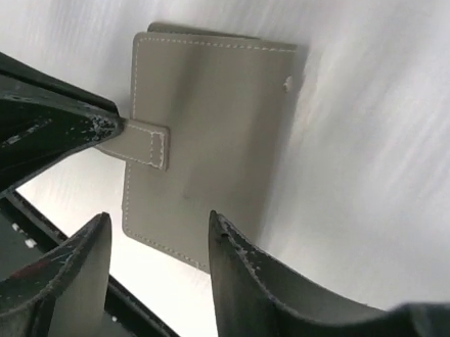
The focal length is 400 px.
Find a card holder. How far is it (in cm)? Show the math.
Position in the image: (211, 145)
Edge pixels: (161, 251), (224, 33)
Apparent span = √((224 - 161)² + (251 - 33)²) = 227 px
Physical span ≈ 11.7 cm
Depth = focal length · physical span / apparent span = 400 · 11.7 / 227 = 20.6 cm
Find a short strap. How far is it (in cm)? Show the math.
Position in the image: (147, 145)
Edge pixels: (131, 160), (141, 121)
Apparent span = √((141 - 131)² + (160 - 121)²) = 40 px
Physical span ≈ 2.2 cm
Depth = focal length · physical span / apparent span = 400 · 2.2 / 40 = 22.0 cm
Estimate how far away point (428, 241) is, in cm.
14.8
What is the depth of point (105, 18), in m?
0.217
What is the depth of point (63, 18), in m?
0.234
